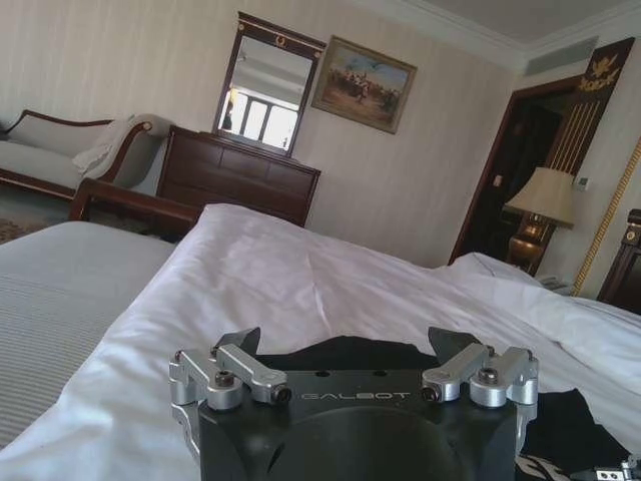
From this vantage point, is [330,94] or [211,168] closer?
[211,168]

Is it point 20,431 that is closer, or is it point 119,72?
point 20,431

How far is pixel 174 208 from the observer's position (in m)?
1.574

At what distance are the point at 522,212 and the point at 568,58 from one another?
1447mm

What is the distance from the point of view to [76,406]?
0.364 metres

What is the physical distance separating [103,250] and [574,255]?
8.565ft

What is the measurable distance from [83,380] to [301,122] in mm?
3288

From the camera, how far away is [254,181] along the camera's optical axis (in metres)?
3.053

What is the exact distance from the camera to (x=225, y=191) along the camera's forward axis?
3.028 m

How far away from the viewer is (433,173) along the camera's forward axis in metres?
3.745

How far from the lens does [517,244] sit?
2600 millimetres

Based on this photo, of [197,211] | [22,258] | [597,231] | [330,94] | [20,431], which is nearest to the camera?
[20,431]

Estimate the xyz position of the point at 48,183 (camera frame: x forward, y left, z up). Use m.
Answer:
(2.657, 1.867, 0.421)

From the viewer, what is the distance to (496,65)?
3.600m

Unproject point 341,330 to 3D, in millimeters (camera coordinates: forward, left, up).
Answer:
(705, -32, -150)

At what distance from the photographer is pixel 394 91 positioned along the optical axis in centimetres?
351.4

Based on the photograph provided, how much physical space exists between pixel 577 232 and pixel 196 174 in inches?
104.68

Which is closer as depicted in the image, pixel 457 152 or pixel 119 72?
pixel 119 72

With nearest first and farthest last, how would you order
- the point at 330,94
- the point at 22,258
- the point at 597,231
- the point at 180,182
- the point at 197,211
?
the point at 22,258 → the point at 197,211 → the point at 597,231 → the point at 180,182 → the point at 330,94

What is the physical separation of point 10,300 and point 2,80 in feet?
10.652

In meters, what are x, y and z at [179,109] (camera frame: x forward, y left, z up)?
(3.298, 1.205, 1.142)

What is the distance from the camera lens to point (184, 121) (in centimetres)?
332.5

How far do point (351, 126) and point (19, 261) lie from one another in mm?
2966
